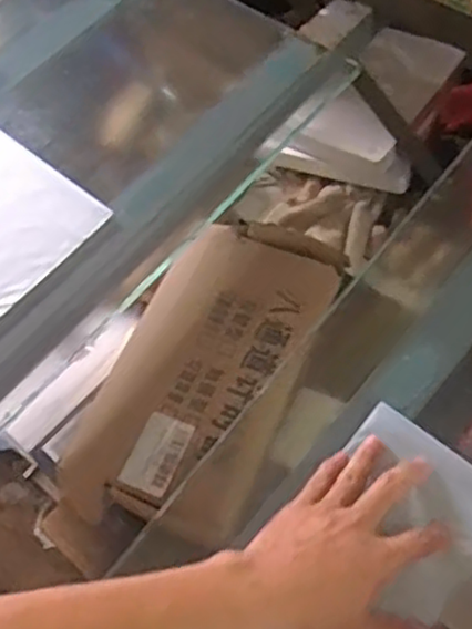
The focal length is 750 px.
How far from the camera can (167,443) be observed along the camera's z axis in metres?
0.798

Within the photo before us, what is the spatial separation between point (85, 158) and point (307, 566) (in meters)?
0.458

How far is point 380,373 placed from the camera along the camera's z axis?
2.056ft

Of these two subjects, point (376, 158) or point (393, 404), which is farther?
point (376, 158)

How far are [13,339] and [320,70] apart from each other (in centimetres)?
42.4

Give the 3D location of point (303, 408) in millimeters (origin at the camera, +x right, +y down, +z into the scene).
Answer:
(75, 103, 851)

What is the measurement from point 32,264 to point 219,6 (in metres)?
0.352

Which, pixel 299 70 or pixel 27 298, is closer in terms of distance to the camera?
pixel 27 298

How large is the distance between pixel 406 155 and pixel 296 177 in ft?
0.705

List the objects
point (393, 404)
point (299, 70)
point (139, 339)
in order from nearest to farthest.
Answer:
point (393, 404)
point (299, 70)
point (139, 339)

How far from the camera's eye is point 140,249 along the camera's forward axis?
0.724 m

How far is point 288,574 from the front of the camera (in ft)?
1.598

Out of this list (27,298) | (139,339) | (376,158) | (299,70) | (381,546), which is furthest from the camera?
(376,158)

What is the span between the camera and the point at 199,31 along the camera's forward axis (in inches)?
32.01

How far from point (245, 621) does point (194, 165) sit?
42.6 centimetres

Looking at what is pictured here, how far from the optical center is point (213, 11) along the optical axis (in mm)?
801

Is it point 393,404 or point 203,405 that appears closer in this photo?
point 393,404

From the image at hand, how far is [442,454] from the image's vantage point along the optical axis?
1.912 ft

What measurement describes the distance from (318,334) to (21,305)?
34.2cm

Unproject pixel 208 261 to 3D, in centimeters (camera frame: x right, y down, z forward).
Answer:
(-3.3, -6.4, 90.7)

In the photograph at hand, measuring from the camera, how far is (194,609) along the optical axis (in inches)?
17.66

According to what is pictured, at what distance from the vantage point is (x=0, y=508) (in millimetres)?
1378

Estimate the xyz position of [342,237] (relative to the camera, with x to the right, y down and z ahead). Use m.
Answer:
(0.163, -0.118, 1.146)
